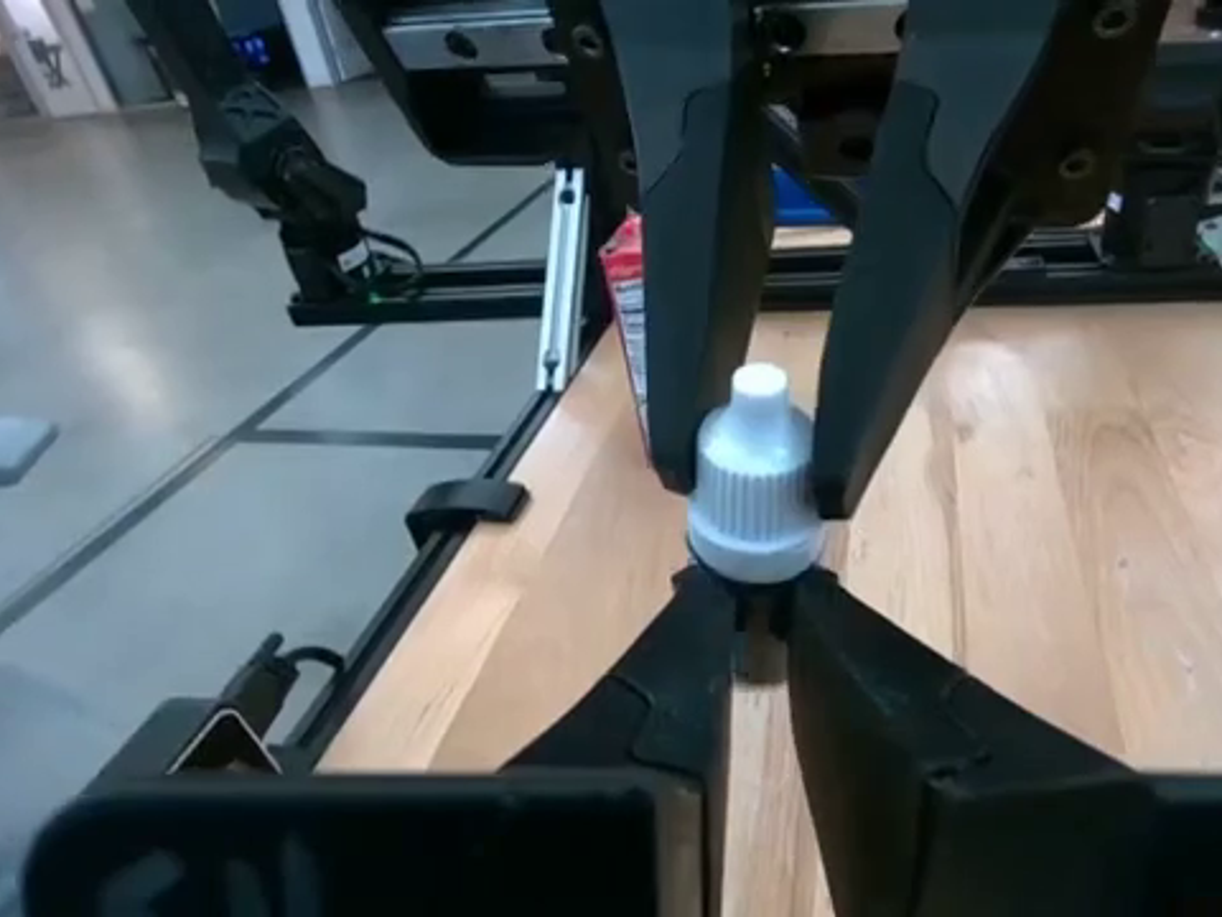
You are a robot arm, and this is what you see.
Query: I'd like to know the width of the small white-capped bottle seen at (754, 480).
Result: ~13 millimeters
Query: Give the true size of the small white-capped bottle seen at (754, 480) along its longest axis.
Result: ~26 millimeters
